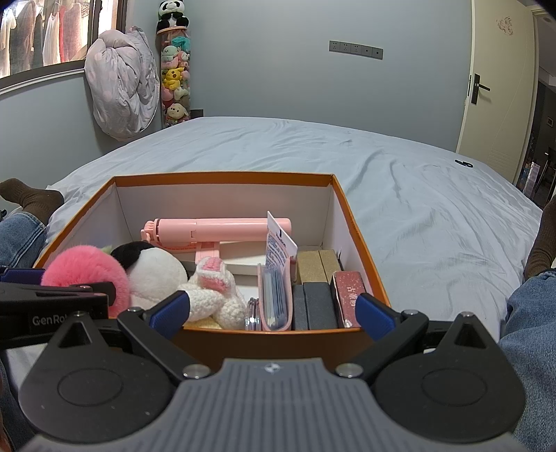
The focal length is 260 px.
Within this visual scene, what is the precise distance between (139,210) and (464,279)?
17.88 inches

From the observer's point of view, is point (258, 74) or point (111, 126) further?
point (258, 74)

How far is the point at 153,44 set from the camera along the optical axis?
156.4 centimetres

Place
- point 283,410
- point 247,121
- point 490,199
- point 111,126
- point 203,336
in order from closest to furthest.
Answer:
point 283,410 → point 203,336 → point 490,199 → point 247,121 → point 111,126

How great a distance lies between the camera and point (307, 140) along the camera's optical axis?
31.69 inches

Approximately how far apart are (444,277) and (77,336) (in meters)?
0.380

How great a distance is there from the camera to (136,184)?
0.294 m

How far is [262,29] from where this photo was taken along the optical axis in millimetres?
1552

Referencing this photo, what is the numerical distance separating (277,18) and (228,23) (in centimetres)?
40.2

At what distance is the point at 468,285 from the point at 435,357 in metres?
0.323

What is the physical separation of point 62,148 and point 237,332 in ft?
5.492

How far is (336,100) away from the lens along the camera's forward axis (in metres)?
1.713

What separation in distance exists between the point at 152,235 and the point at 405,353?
275 millimetres

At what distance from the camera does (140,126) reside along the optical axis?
5.173ft

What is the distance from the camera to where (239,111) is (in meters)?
1.944

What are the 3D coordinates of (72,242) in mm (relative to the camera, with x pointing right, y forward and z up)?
(-197, 205, -6)

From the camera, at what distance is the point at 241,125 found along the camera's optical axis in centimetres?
96.7

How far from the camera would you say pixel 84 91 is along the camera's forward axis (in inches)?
44.75

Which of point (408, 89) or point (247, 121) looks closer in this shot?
point (247, 121)

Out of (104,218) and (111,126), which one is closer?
(104,218)

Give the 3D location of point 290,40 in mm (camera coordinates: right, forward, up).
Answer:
(140, 1558, 1465)

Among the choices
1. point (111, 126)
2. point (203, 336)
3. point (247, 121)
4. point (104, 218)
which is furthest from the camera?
point (111, 126)

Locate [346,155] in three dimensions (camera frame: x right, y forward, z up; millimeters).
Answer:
(214, 701, 230)
